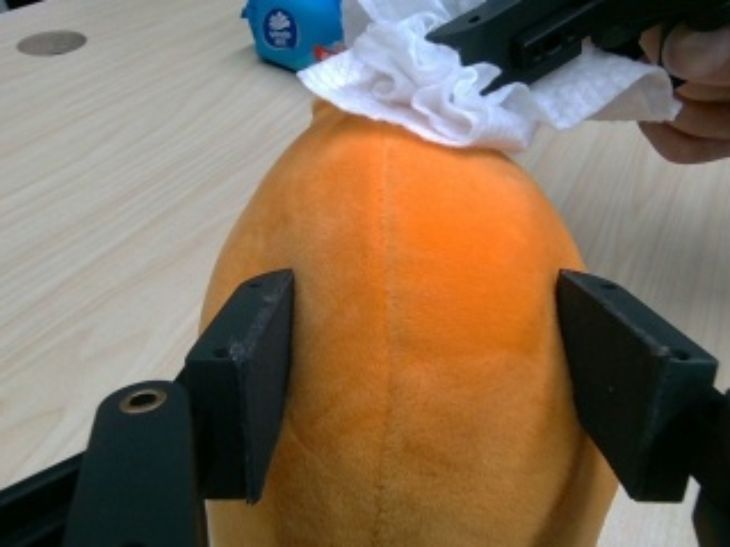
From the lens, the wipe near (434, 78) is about 11.5 cm away.
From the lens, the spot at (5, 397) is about 19.2 cm away.
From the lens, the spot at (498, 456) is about 8.0 cm away.
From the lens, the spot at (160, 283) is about 23.3 cm away.
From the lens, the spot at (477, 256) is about 8.8 cm away.
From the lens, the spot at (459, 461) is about 7.9 cm away.
